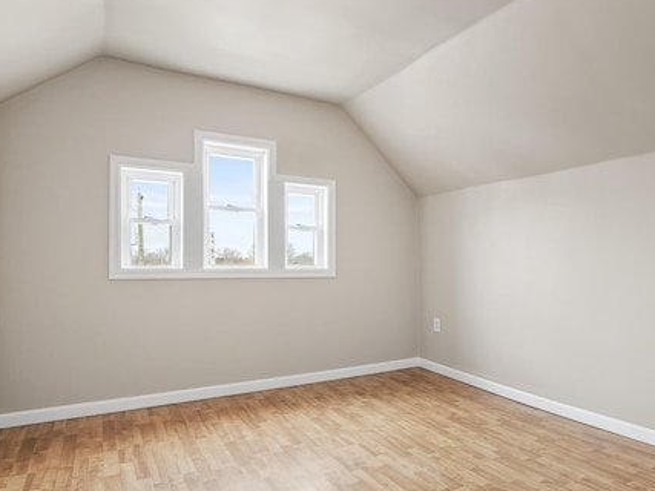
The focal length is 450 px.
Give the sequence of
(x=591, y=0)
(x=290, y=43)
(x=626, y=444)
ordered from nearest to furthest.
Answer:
(x=591, y=0) < (x=626, y=444) < (x=290, y=43)

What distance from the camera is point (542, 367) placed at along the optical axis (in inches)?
134

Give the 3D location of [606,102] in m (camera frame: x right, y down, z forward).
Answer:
(1.70, -0.87, 2.67)

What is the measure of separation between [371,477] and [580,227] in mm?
2292

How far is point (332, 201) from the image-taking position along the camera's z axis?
4432mm

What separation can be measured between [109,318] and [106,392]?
21.7 inches

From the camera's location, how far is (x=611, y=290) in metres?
2.96

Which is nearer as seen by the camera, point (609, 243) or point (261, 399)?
point (609, 243)

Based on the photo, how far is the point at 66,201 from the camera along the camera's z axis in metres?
3.44

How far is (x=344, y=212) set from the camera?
4499mm

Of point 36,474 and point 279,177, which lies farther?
point 279,177

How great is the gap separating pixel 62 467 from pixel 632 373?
351 centimetres

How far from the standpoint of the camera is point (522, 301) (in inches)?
143

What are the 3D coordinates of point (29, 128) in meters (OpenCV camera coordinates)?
(-2.05, -0.80, 3.37)

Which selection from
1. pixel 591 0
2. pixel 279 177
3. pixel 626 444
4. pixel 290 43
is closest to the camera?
pixel 591 0

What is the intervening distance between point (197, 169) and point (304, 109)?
117cm

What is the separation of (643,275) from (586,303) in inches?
17.6

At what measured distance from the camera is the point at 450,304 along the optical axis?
440 centimetres

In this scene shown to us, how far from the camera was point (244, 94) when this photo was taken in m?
4.07

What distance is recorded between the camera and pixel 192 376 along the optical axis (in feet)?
12.3

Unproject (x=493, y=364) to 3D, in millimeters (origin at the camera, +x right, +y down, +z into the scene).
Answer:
(1477, 1060, 3870)

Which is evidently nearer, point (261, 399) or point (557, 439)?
point (557, 439)

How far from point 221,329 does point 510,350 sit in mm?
2456
